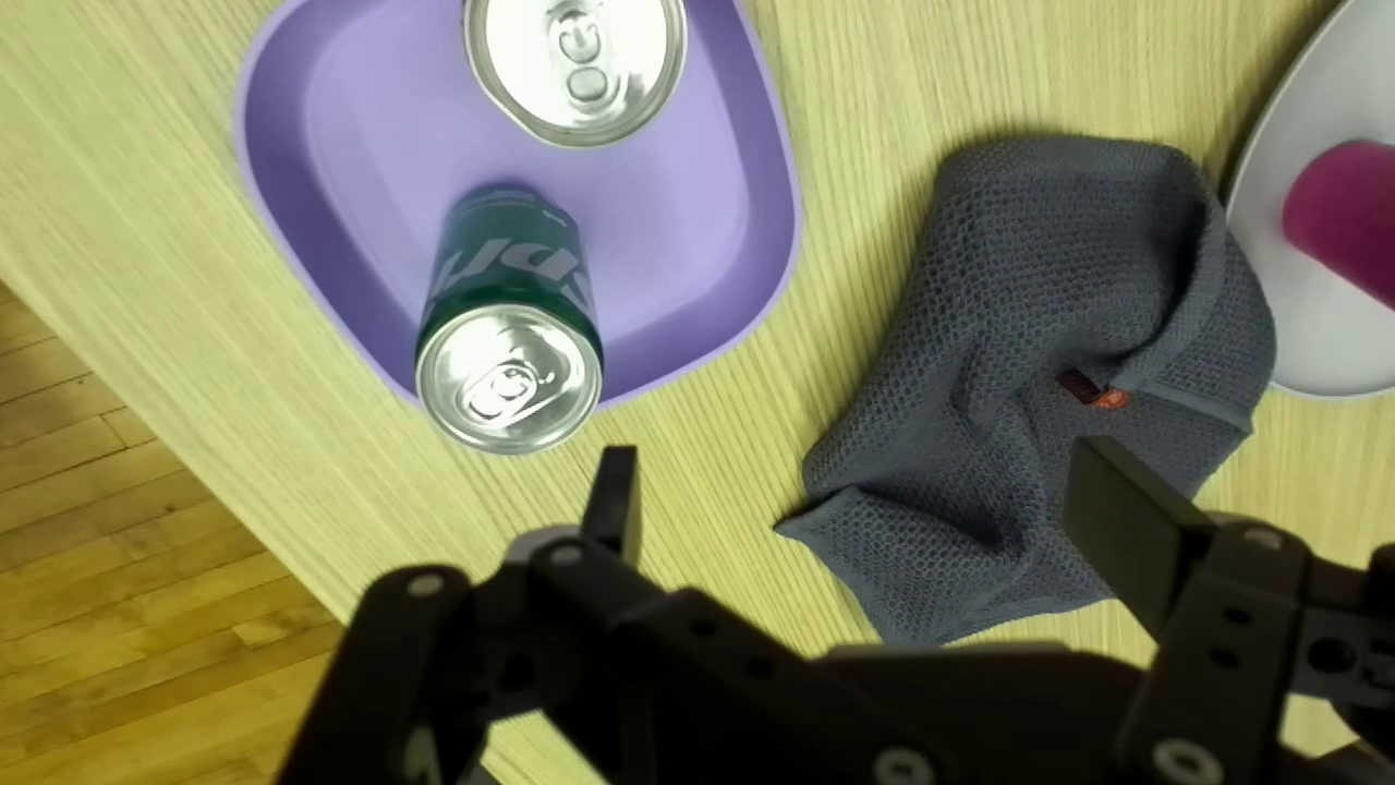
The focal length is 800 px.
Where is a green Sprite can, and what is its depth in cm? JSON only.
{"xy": [506, 339], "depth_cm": 23.4}
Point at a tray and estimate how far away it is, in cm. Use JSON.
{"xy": [375, 132], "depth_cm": 30.0}
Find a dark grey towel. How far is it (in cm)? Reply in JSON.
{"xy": [1082, 274], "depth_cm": 36.1}
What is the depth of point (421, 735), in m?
0.086
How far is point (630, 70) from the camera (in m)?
0.219
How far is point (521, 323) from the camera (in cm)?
23.3
